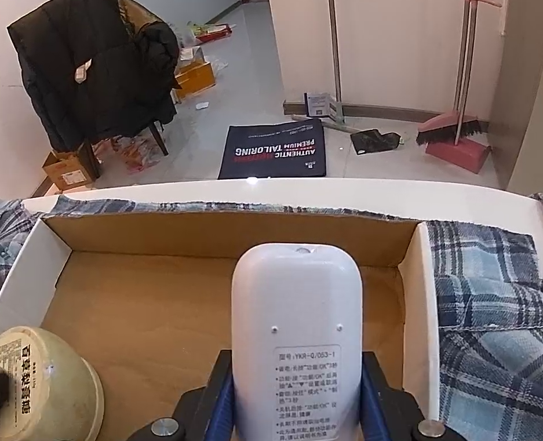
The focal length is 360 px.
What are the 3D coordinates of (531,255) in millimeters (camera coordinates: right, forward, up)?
(158, 175, -16)

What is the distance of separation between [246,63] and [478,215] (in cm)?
232.3

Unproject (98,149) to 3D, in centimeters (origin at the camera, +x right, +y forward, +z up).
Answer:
(-92.5, 172.8, 40.4)

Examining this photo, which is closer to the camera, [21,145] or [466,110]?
[466,110]

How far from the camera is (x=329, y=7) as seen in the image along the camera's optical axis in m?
1.214

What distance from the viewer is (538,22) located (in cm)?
69.2

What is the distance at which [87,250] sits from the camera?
0.751 ft

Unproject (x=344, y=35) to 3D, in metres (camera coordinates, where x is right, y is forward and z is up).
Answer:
(0.279, 1.287, 0.762)

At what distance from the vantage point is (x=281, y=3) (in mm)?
1269

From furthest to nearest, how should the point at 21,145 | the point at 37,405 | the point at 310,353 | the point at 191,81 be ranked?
the point at 191,81 → the point at 21,145 → the point at 37,405 → the point at 310,353

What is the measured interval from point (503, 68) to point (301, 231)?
55.23 inches

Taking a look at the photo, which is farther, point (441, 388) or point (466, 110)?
point (466, 110)

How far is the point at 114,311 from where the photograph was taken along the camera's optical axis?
0.197 m

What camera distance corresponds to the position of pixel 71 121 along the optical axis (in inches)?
50.17

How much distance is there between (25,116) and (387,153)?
1.793 m

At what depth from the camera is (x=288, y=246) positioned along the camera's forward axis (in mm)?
99

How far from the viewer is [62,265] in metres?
0.223

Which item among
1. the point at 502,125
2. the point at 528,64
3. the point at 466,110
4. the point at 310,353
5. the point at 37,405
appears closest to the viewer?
the point at 310,353

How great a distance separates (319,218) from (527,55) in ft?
3.760

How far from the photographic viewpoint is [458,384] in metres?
0.134

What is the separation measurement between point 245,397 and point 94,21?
1.373 meters

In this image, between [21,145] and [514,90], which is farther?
[21,145]

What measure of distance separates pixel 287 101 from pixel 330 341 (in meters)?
1.676
